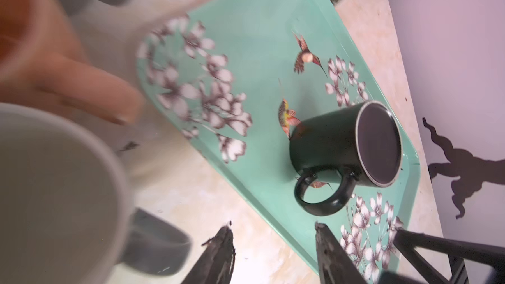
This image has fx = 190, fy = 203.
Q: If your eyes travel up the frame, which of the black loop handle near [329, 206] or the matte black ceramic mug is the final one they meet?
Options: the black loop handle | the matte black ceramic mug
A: the matte black ceramic mug
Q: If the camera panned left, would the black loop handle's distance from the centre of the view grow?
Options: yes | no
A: yes
